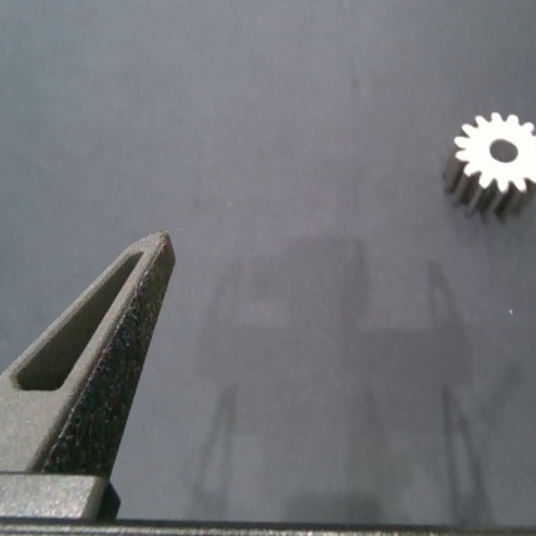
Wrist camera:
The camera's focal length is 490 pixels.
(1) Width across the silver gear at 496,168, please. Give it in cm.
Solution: 4.9 centimetres.
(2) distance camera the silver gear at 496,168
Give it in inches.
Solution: 9.9 inches.
